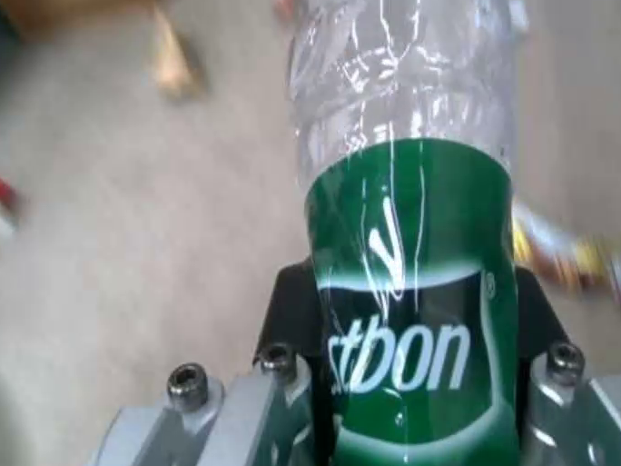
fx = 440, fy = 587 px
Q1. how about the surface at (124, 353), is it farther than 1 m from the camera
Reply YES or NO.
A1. NO.

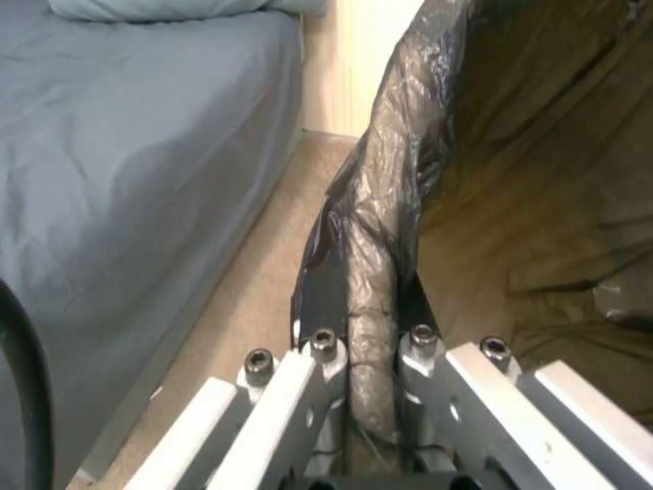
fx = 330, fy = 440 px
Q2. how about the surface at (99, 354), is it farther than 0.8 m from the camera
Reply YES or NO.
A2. NO.

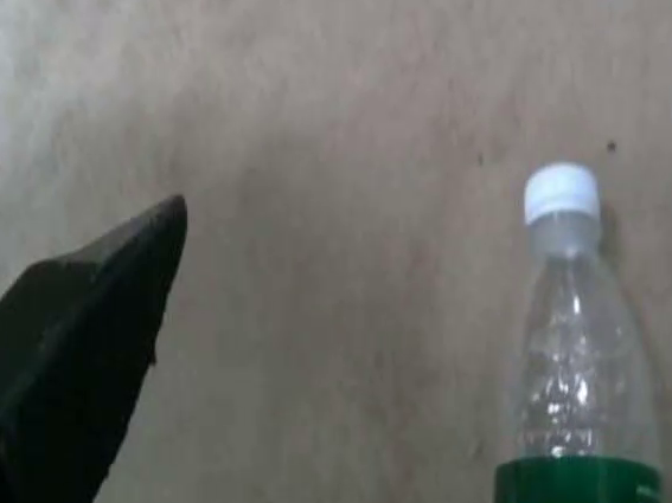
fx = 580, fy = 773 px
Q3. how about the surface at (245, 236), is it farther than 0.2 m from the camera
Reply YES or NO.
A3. YES.

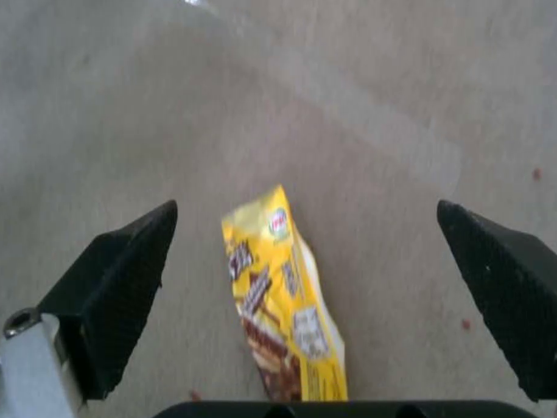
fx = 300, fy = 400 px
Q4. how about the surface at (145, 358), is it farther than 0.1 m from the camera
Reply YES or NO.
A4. YES.

